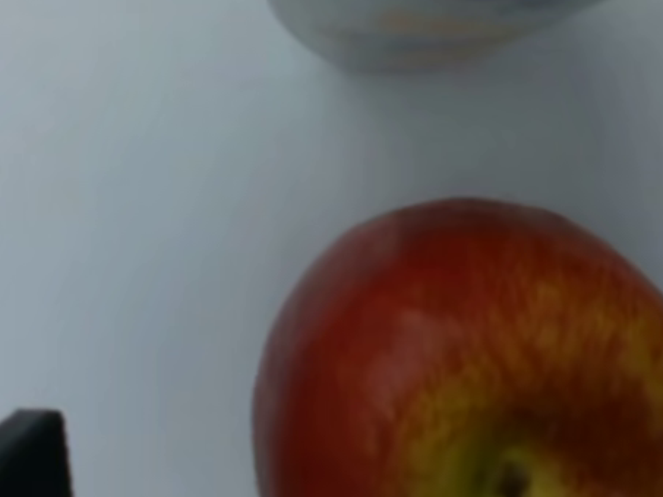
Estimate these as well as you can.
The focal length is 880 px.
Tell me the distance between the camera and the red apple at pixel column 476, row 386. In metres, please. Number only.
0.13
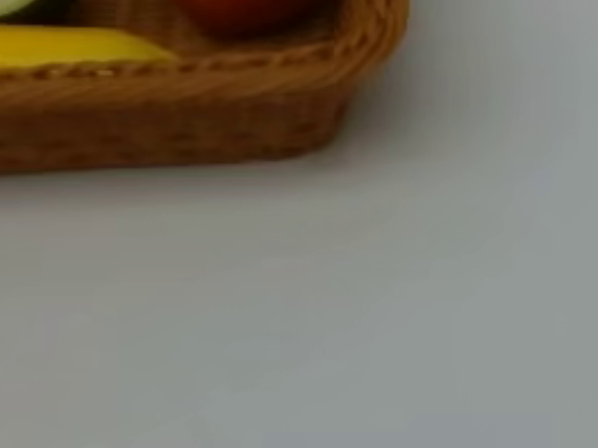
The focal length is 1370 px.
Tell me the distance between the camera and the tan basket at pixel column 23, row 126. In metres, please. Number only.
0.52
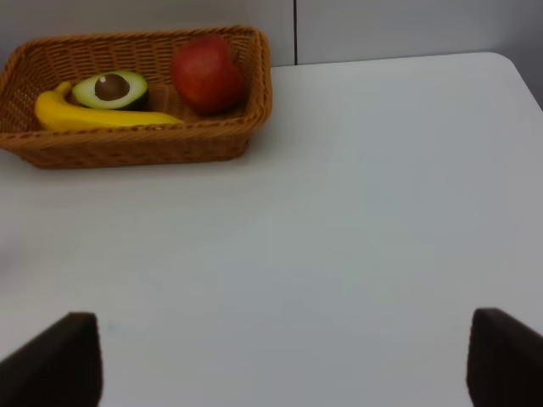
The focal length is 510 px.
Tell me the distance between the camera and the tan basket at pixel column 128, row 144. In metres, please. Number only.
0.50
